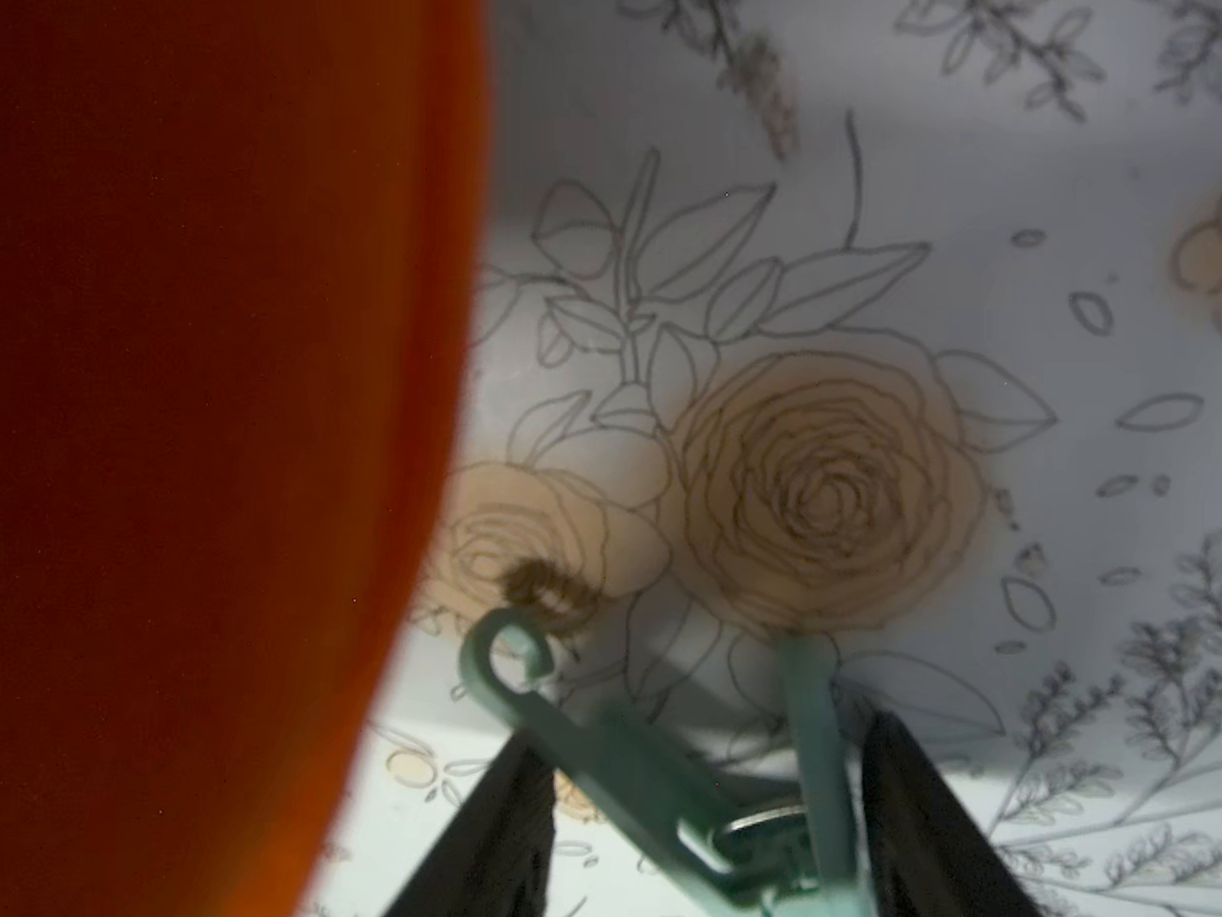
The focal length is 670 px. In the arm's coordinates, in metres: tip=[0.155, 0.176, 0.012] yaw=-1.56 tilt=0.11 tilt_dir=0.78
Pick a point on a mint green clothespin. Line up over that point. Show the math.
Mint green clothespin: at (667, 785)
Spot straight below the gripper: (707, 732)
Gap right in the picture: about -0.005 m
Gap up in the picture: about -0.008 m
Picture right, in the arm's axes = (cos(yaw), sin(yaw)) = (cos(-1.56), sin(-1.56)) = (0.011, -1.000)
Picture up, in the arm's axes = (-sin(yaw), cos(yaw)) = (1.000, 0.011)
Move = gap right * picture right + gap up * picture up = -0.005 * (0.011, -1.000) + (-0.008) * (1.000, 0.011) = (-0.008, 0.005) m
Target = tip + move = (0.155, 0.176) + (-0.008, 0.005) = (0.147, 0.181) m
Length of the move = sqrt((-0.008)^2 + 0.005^2) = 0.009 m
Already lined up (within 0.02 m)? 0.009 < 0.02, so yes
